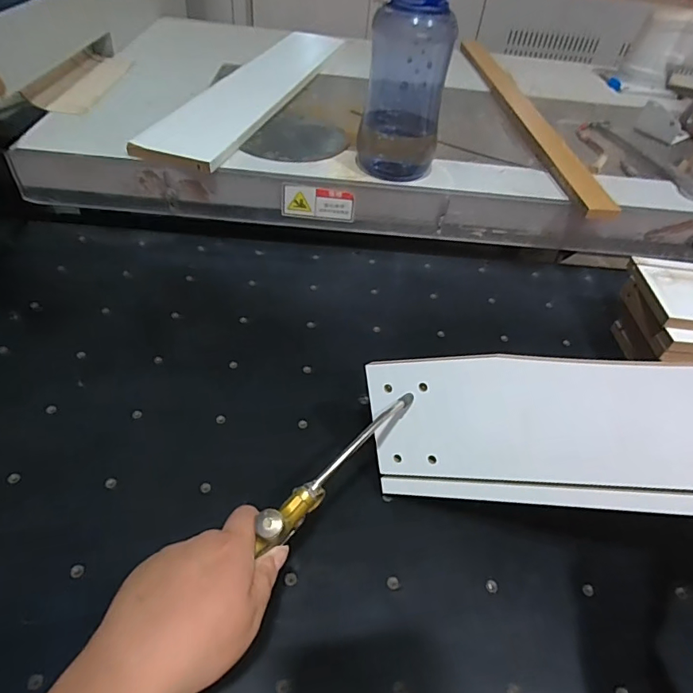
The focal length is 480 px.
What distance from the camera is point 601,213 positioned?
25.01 inches

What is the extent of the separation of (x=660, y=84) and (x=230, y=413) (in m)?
1.144

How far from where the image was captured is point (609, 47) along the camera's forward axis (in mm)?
2054

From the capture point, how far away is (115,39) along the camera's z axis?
0.914 metres

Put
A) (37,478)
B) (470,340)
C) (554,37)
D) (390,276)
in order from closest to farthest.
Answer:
(37,478)
(470,340)
(390,276)
(554,37)

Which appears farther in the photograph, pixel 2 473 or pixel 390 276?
pixel 390 276

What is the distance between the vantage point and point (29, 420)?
47.6cm

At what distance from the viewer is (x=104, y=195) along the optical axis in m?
0.678

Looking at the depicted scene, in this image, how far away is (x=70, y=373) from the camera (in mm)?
523

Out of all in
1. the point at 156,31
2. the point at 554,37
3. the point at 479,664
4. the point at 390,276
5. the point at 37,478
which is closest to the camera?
the point at 479,664

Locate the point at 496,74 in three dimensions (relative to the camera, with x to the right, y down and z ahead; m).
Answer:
(0.305, -0.553, 0.984)

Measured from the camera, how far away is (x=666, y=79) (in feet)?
3.425

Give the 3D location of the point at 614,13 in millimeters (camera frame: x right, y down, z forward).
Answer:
(1104, -1369, 1993)

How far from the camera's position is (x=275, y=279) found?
26.10 inches

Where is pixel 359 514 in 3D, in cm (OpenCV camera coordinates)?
(1.2, 15.1, 43.5)

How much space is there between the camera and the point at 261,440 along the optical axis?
0.483 meters

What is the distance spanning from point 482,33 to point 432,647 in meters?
2.468

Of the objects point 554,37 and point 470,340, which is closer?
point 470,340

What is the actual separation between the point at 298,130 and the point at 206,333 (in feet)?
1.198

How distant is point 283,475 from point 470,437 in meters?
0.179

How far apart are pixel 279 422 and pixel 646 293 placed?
457mm

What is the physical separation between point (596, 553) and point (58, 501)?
478 mm

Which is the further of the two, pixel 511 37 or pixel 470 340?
pixel 511 37
